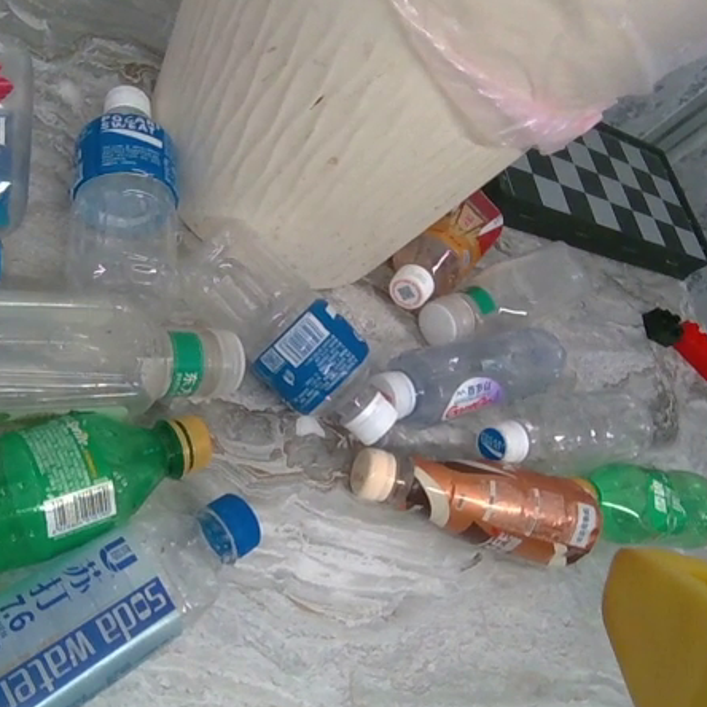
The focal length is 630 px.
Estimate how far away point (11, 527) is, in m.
0.257
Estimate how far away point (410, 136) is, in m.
0.318
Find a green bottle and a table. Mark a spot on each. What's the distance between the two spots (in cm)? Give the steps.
Green bottle: at (18, 488), depth ~ 25.9 cm
Table: at (432, 639), depth ~ 38.6 cm
Difference across the image ~ 23.7 cm
Depth difference = 38.6 - 25.9 = 12.7 cm
Distance = sqrt(difference across the image**2 + depth difference**2) = sqrt(23.7**2 + 12.7**2) = 26.9 cm
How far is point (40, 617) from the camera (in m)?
0.243
